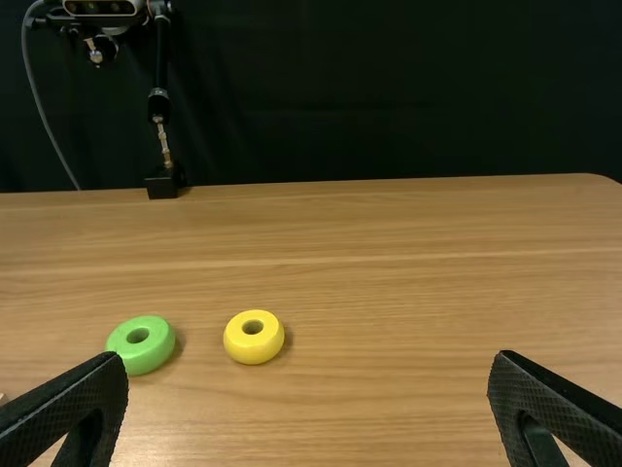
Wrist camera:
Comparing how far the spot at pixel column 454, row 391 and the spot at pixel column 538, row 185 are from the camera, the farther is the spot at pixel column 538, row 185.
Along the camera's viewing axis, the spot at pixel column 562, row 215 is forty-nine centimetres out.
Seen from the camera, the spot at pixel column 242, row 55 lies further off than the spot at pixel column 172, row 292 by about twenty-five centimetres.
The estimated depth of the spot at pixel column 497, row 170 from the camera is seventy-three centimetres.
The spot at pixel column 502, row 393 sits nine centimetres from the camera.
